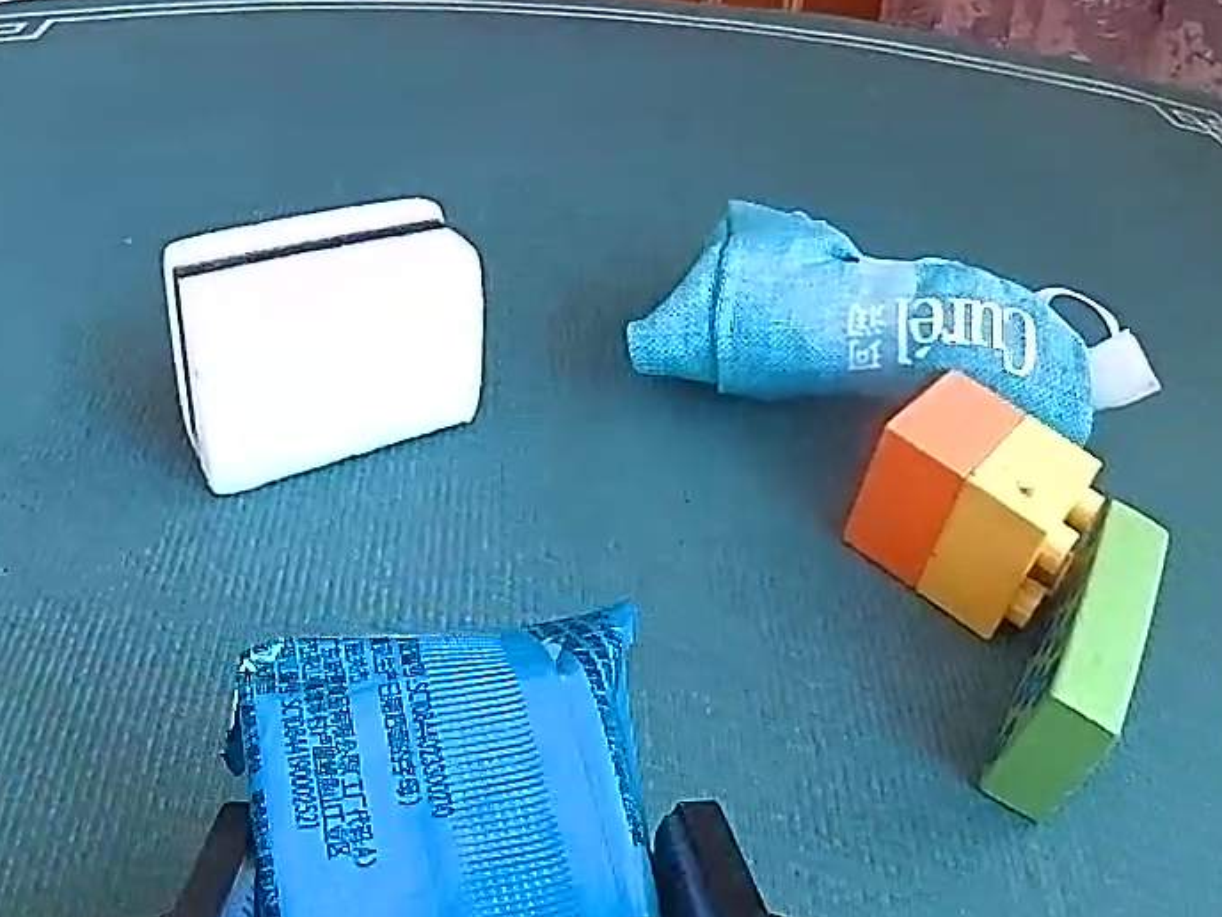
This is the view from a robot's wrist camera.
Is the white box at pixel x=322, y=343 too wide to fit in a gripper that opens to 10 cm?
no
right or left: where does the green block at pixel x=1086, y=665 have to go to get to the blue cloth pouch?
left
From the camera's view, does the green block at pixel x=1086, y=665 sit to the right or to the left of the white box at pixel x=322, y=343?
right
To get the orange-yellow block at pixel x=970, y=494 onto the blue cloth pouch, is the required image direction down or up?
up
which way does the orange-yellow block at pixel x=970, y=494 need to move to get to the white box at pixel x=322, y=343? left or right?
left
